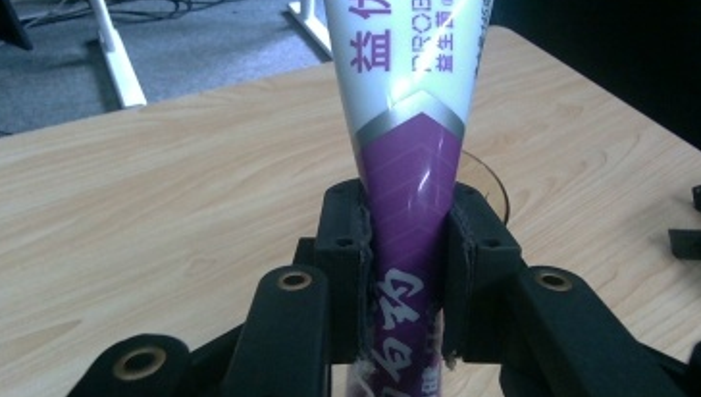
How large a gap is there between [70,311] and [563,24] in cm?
152.3

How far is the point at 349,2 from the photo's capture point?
0.081 m

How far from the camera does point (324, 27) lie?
65.39 inches

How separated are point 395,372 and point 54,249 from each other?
282mm

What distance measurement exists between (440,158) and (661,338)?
0.297 metres

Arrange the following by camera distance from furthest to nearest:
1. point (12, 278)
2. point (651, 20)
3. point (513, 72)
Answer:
1. point (651, 20)
2. point (513, 72)
3. point (12, 278)

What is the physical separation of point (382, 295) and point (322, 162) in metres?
0.280

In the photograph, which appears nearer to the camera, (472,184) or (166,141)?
(472,184)

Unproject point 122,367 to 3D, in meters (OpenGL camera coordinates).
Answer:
(-0.032, -0.023, -0.058)

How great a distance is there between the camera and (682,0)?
1.046m

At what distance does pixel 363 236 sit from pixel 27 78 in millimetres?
1689

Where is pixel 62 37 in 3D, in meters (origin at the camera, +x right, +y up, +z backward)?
(-1.037, 0.580, -1.526)

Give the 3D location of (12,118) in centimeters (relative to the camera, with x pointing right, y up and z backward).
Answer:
(-98.6, 23.3, -123.6)

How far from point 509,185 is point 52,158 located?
380 millimetres

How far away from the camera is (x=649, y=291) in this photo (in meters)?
0.306

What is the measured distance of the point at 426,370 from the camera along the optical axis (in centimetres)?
9.3

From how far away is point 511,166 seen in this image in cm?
38.5

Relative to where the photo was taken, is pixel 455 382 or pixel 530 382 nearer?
pixel 530 382

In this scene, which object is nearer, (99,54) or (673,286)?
(673,286)

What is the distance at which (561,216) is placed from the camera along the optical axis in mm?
349

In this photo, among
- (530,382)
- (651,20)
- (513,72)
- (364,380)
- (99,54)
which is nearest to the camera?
(530,382)

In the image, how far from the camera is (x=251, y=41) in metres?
1.633

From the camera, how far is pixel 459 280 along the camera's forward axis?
0.266 feet
